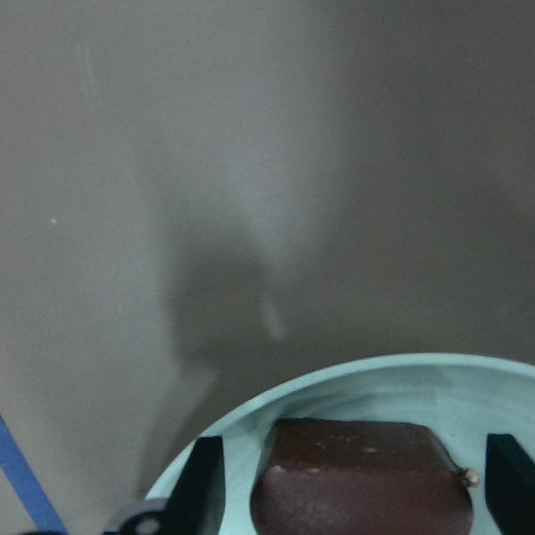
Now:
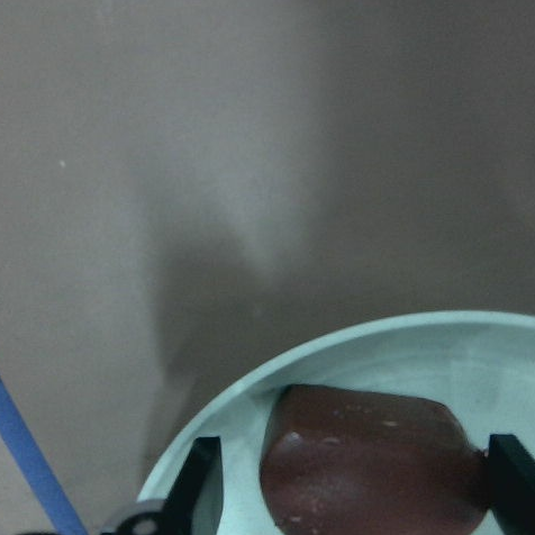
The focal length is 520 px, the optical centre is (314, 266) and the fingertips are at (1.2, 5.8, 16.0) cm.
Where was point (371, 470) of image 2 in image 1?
[351, 497]
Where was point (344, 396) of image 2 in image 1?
[328, 427]
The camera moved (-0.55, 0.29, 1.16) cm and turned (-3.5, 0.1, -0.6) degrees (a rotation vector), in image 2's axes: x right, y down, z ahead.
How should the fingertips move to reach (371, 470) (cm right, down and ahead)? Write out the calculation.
Same point in image 1: (351, 497)
Lens distortion: small
Corrected for the turn = (351, 497) rotated by (3.5, -0.1, 0.6) degrees = (347, 460)
Shift in x = 347 − 371 = -24 px
Pixels from centre = 347 − 314 = 33 px
Depth = (focal length × move right − pixels from centre × move ahead) ÷ shift = (520 × (-0.55) − 33 × 1.16) ÷ (-24) = (-286 − 38.28) ÷ (-24) = -324.28 ÷ (-24) = 13.5 cm
Right of the camera = (x − centre x) × depth ÷ focal length = (371 − 314) × 13.5 ÷ 520 = 1.5 cm
Down from the camera = (y − centre y) × depth ÷ focal length = (470 − 266) × 13.5 ÷ 520 = 5.3 cm
From the fingertips = (right, down, depth) − fingertips = (1.5, 5.3, 13.5) − (1.2, 5.8, 16.0) = (0.3, -0.5, -2.5) cm
Between the fingers? yes
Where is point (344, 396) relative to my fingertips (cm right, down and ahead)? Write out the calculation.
Same point in image 1: (328, 427)
Lens distortion: small
Corrected for the turn = (328, 427) rotated by (3.5, -0.1, 0.6) degrees = (325, 393)
Shift in x = 325 − 344 = -19 px
Pixels from centre = 325 − 314 = 11 px
Depth = (focal length × move right − pixels from centre × move ahead) ÷ shift = (520 × (-0.55) − 11 × 1.16) ÷ (-19) = (-286 − 12.76) ÷ (-19) = -298.76 ÷ (-19) = 15.7 cm
Right of the camera = (x − centre x) × depth ÷ focal length = (344 − 314) × 15.7 ÷ 520 = 0.9 cm
Down from the camera = (y − centre y) × depth ÷ focal length = (396 − 266) × 15.7 ÷ 520 = 3.9 cm
From the fingertips = (right, down, depth) − fingertips = (0.9, 3.9, 15.7) − (1.2, 5.8, 16.0) = (-0.3, -1.9, -0.3) cm
Between the fingers? no
